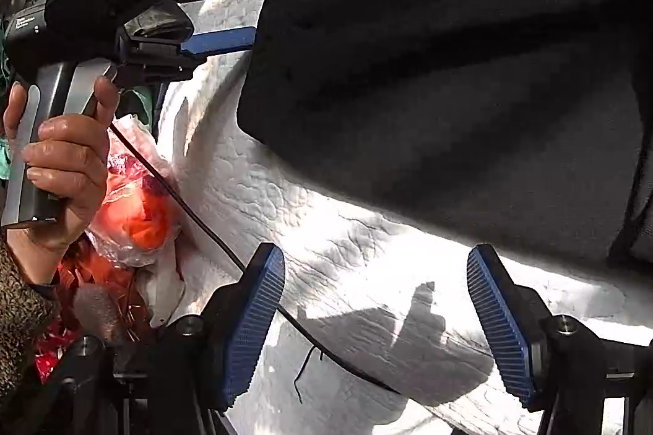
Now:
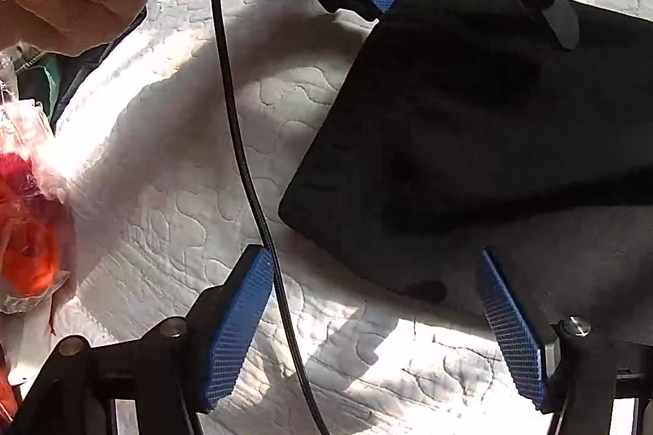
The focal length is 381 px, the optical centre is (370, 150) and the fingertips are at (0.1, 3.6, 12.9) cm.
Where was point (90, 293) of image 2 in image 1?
[198, 238]
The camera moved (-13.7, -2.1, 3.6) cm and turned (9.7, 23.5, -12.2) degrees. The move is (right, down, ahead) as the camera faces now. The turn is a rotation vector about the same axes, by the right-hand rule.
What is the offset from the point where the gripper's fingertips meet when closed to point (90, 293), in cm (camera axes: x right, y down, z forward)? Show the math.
Match in image 1: (198, 238)
Lens distortion: too large to triangulate
Depth ≈ 20.4 cm
Right of the camera ≈ -20.1 cm
Down from the camera ≈ 10.2 cm
From the fingertips = (right, down, depth) - fingertips = (-20.1, 10.2, 20.4) - (0.1, 3.6, 12.9) = (-20.2, 6.6, 7.5) cm
Is that point where the fingertips would close? no
